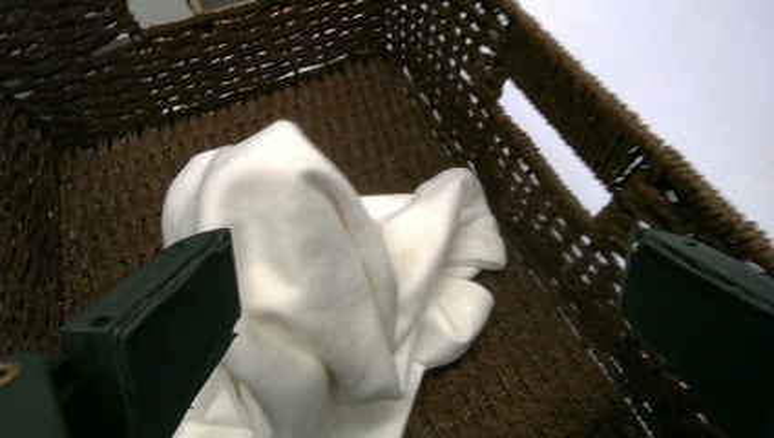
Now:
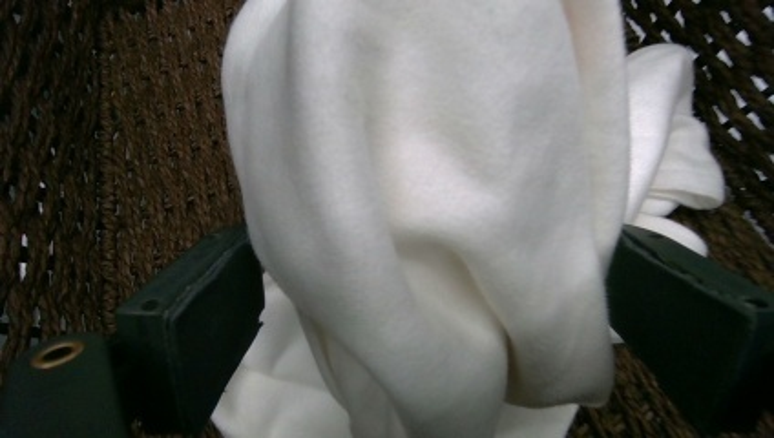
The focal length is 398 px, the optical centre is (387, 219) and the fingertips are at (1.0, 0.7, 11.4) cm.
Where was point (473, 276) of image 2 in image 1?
[293, 328]
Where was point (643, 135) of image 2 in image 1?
[434, 231]
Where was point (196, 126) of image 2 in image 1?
[141, 238]
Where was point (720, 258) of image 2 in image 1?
[512, 301]
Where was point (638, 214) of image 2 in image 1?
[448, 278]
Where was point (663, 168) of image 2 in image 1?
[467, 246]
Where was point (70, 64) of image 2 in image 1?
[38, 200]
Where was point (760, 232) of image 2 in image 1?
[537, 281]
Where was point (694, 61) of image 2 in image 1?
[475, 176]
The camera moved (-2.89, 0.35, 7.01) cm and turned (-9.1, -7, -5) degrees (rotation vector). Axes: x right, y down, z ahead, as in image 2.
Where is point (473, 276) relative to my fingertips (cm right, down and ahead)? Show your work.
In image 1: (293, 328)
Lens distortion: small
Without the rotation = (293, 328) rotated by (9.1, 7, 5) degrees = (339, 255)
Disparity in x = 339 - 473 = -134 px
Pixels from centre = 339 - 387 = -48 px
Depth = (focal length × move right - pixels from centre × move ahead) / disparity = (398 × (-2.89) - (-48) × 7.01) / (-134) = (-1150.22 - (-336.48)) / (-134) = -813.74 / (-134) = 6.1 cm
Right of the camera = (x - centre x) × depth / focal length = (473 - 387) × 6.1 / 398 = 1.3 cm
Down from the camera = (y - centre y) × depth / focal length = (276 - 219) × 6.1 / 398 = 0.9 cm
Offset = (right, down, depth) - fingertips = (1.3, 0.9, 6.1) - (1.0, 0.7, 11.4) = (0.3, 0.2, -5.3) cm
Between the fingers? no
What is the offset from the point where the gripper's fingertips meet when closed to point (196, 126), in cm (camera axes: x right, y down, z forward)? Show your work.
In image 1: (141, 238)
Lens distortion: small
Without the rotation = (141, 238) rotated by (9.1, 7, 5) degrees = (204, 157)
Disparity in y = 157 - 126 = 31 px
Pixels from centre = 157 - 219 = -62 px
Depth = (focal length × move down - pixels from centre × move ahead) / disparity = (398 × 0.35 - (-62) × 7.01) / 31 = (139.3 - (-434.62)) / 31 = 573.92 / 31 = 18.5 cm
Right of the camera = (x - centre x) × depth / focal length = (196 - 387) × 18.5 / 398 = -8.9 cm
Down from the camera = (y - centre y) × depth / focal length = (126 - 219) × 18.5 / 398 = -4.3 cm
Offset = (right, down, depth) - fingertips = (-8.9, -4.3, 18.5) - (1.0, 0.7, 11.4) = (-9.9, -5.0, 7.1) cm
Between the fingers? no
